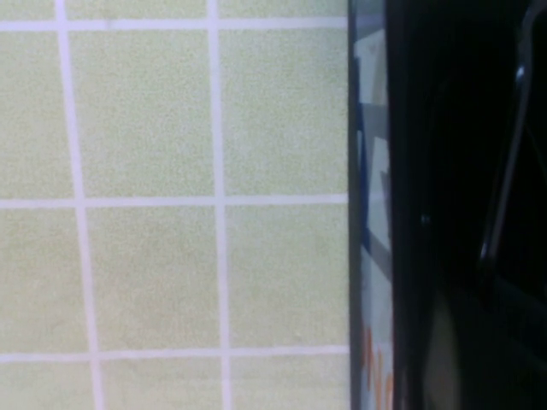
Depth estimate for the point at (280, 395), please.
0.163 m

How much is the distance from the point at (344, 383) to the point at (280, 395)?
0.020 m

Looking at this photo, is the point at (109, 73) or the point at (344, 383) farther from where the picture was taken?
the point at (344, 383)

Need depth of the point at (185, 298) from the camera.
0.155 m

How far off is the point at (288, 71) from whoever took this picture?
0.140 m

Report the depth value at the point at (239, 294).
0.155 m

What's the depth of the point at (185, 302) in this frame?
0.155 m

